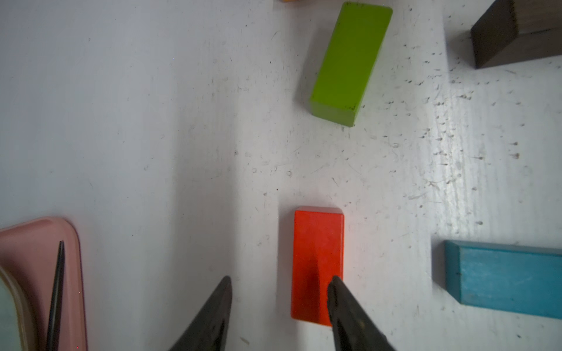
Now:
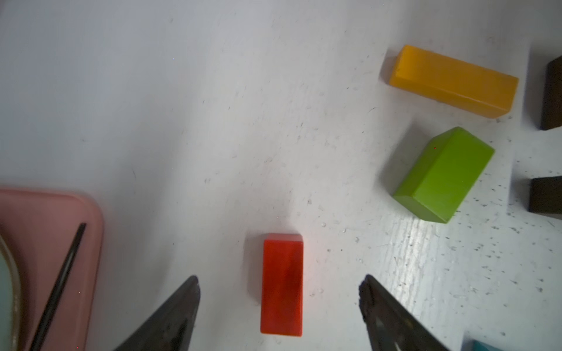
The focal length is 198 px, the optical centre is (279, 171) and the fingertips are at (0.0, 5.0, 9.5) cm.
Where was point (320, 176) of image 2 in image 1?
[241, 123]
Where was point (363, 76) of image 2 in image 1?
[258, 6]
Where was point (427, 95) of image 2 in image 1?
out of view
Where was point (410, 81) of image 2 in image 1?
out of view
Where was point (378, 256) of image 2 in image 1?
[315, 182]
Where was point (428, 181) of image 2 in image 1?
[323, 78]
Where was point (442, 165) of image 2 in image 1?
[337, 53]
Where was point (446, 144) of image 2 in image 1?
[336, 28]
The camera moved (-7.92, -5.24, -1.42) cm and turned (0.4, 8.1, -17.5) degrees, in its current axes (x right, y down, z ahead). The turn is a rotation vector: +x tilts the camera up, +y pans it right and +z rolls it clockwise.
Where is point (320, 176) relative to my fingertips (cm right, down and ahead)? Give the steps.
Match in image 1: (241, 123)
Lens distortion: small
Corrected for the turn = (241, 123) rotated by (-0.4, -8.1, 17.5) degrees = (228, 109)
Parallax in x = 228 - 320 = -92 px
Pixels from centre = 228 - 279 = -51 px
Depth = (focal length * move right - pixels from centre * move ahead) / parallax = (198 * (-7.92) - (-51) * (-1.42)) / (-92) = (-1568.16 - 72.42) / (-92) = -1640.58 / (-92) = 17.8 cm
Right of the camera = (x - centre x) * depth / focal length = (320 - 279) * 17.8 / 198 = 3.7 cm
Down from the camera = (y - centre y) * depth / focal length = (176 - 171) * 17.8 / 198 = 0.4 cm
Offset = (right, down, depth) - fingertips = (3.7, 0.4, 17.8) - (0.0, 5.0, 9.5) = (3.7, -4.6, 8.3) cm
Between the fingers? no
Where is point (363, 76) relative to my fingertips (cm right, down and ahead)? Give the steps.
Match in image 1: (258, 6)
Lens distortion: small
Corrected for the turn = (258, 6) rotated by (-0.4, -8.1, 17.5) degrees = (281, 4)
Parallax in x = 281 - 363 = -82 px
Pixels from centre = 281 - 279 = 2 px
Depth = (focal length * move right - pixels from centre * move ahead) / parallax = (198 * (-7.92) - 2 * (-1.42)) / (-82) = (-1568.16 - (-2.84)) / (-82) = -1565.32 / (-82) = 19.1 cm
Right of the camera ~ 8.1 cm
Down from the camera ~ -8.6 cm
Offset = (right, down, depth) - fingertips = (8.1, -8.6, 19.1) - (0.0, 5.0, 9.5) = (8.1, -13.6, 9.6) cm
Between the fingers? no
